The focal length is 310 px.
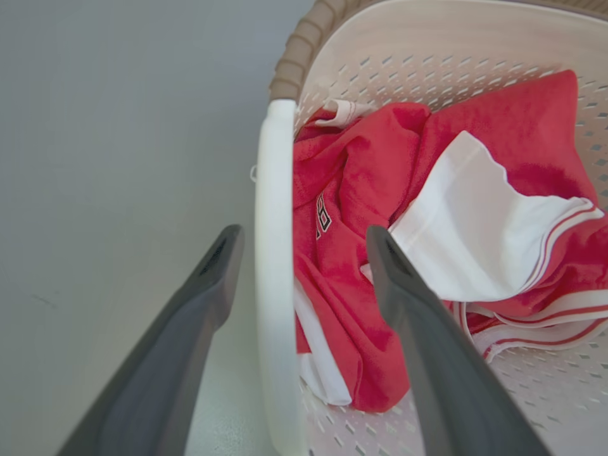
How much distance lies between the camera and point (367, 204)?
0.564 ft

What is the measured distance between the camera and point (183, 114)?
0.224m

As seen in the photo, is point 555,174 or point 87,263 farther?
point 87,263

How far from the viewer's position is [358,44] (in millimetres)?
141

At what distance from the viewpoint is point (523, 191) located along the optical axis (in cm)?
17.4

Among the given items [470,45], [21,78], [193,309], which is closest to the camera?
[193,309]

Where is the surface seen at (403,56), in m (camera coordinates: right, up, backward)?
(0.052, 0.089, -0.159)

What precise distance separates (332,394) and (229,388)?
109 mm

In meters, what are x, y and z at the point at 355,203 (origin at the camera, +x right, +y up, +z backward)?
(0.029, 0.014, -0.173)

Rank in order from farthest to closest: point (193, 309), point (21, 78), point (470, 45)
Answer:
point (21, 78), point (470, 45), point (193, 309)

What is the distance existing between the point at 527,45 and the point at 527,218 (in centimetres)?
9.2

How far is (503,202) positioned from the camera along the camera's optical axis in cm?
15.8

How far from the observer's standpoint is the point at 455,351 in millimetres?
66

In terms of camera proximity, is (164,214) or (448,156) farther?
(164,214)

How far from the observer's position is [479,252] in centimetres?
17.4

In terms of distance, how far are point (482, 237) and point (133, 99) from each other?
24.5 centimetres

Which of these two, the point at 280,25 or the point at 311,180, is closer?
the point at 311,180

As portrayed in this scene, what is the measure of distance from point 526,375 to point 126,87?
337 mm

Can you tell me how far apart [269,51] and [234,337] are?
0.737 ft

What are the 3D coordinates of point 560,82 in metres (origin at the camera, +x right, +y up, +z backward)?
(0.131, 0.074, -0.154)

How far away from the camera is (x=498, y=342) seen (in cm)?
21.1

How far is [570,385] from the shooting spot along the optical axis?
0.621 ft

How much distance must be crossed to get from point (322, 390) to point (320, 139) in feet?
0.454
